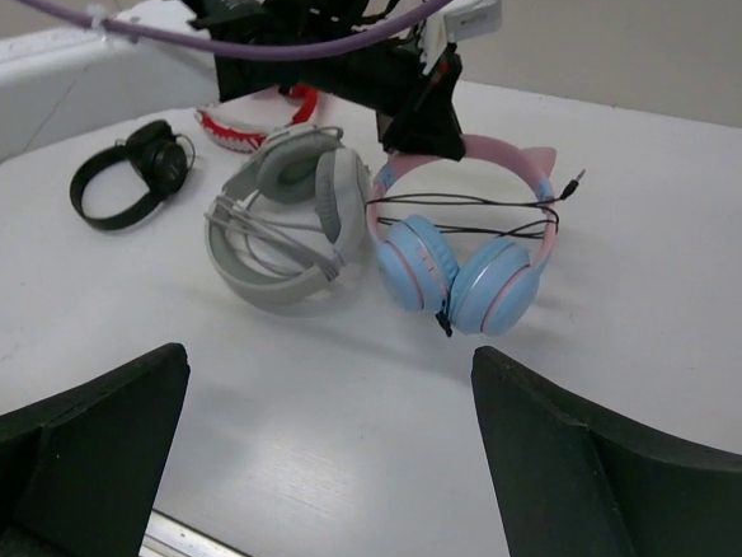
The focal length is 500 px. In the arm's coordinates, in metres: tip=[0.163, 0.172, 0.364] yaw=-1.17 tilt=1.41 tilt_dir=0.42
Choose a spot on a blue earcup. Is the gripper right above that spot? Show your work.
Blue earcup: pixel (418, 265)
Where the gripper would land: (390, 513)
Offset right in the picture ≈ 0.039 m
Offset up in the picture ≈ 0.174 m
Picture right, in the arm's axes = (cos(yaw), sin(yaw)) = (cos(-1.17), sin(-1.17)) = (0.390, -0.921)
Picture up, in the arm's axes = (-sin(yaw), cos(yaw)) = (0.921, 0.390)
Move = offset right × picture right + offset up × picture up = 0.039 × (0.390, -0.921) + 0.174 × (0.921, 0.390) = (0.175, 0.032) m
New position = tip + move = (0.163, 0.172) + (0.175, 0.032) = (0.338, 0.204) m
Distance to move = √(0.175² + 0.032²) = 0.178 m
Lined up (within 0.02 m)? 0.178 ≥ 0.02, so no
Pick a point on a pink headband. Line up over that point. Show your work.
Pink headband: pixel (531, 163)
Where the gripper would land: (390, 513)
Offset right in the picture ≈ 0.154 m
Offset up in the picture ≈ 0.288 m
Picture right, in the arm's axes = (cos(yaw), sin(yaw)) = (cos(-1.17), sin(-1.17)) = (0.390, -0.921)
Picture up, in the arm's axes = (-sin(yaw), cos(yaw)) = (0.921, 0.390)
Move = offset right × picture right + offset up × picture up = 0.154 × (0.390, -0.921) + 0.288 × (0.921, 0.390) = (0.325, -0.030) m
New position = tip + move = (0.163, 0.172) + (0.325, -0.030) = (0.488, 0.142) m
Distance to move = √(0.325² + (-0.030)²) = 0.326 m
Lined up before the move (within 0.02 m)? 0.326 ≥ 0.02, so no
